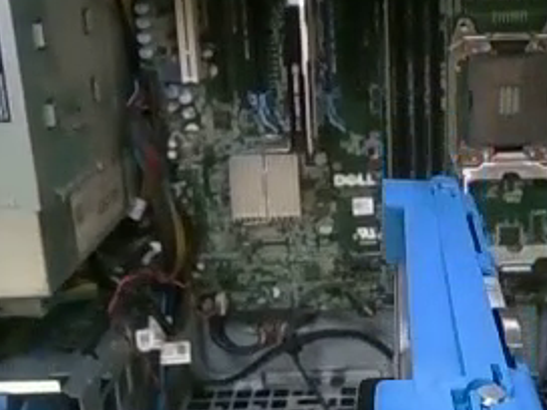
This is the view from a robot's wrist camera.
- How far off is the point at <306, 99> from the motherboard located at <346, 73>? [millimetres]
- 72 mm
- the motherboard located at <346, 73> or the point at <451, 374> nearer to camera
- The point at <451, 374>
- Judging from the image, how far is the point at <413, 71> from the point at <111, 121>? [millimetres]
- 184 mm
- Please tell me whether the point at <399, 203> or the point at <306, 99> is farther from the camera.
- The point at <306, 99>
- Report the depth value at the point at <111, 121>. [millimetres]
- 484 mm
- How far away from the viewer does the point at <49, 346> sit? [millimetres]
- 474 mm
